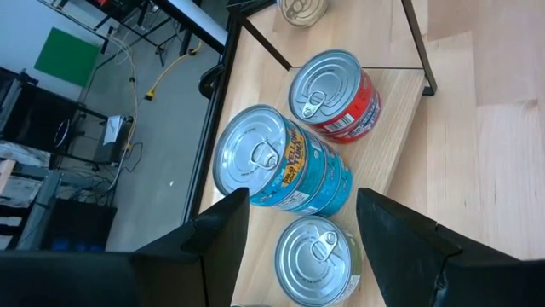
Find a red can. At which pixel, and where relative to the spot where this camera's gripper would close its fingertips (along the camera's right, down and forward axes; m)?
(335, 96), offset (0.050, -0.078, 0.164)

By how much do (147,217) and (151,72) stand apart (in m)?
1.610

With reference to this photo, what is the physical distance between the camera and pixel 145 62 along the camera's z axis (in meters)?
3.087

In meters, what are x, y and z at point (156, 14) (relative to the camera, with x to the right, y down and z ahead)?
(-1.438, -1.716, 3.311)

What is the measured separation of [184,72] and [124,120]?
790mm

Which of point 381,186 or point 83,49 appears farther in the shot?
point 83,49

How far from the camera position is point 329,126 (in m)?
0.281

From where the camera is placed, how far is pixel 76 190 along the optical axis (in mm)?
2615

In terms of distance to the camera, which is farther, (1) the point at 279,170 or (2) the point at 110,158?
(2) the point at 110,158

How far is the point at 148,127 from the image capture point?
253.0 cm

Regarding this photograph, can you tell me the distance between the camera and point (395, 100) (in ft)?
0.992

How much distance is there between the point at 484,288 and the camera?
4.9 cm

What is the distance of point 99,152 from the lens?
8.874 ft

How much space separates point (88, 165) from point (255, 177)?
327.0 centimetres

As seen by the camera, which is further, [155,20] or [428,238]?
[155,20]

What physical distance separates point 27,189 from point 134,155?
89.4cm

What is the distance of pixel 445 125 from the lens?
0.994 ft

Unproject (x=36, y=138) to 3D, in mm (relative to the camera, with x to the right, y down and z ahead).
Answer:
(-2362, -179, 2697)

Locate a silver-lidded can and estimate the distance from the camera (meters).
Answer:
[317, 261], 0.260 meters
